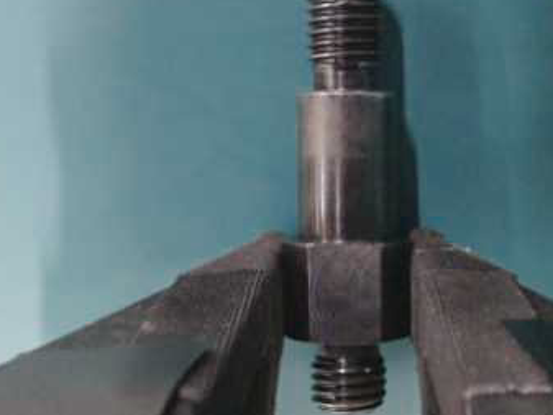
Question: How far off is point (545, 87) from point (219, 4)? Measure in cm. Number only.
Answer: 5.0

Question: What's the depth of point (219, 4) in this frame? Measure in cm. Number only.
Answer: 16.1

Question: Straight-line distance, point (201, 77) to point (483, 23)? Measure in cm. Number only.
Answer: 4.3

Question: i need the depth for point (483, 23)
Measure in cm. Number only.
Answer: 15.7

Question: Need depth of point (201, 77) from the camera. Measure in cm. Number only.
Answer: 16.2

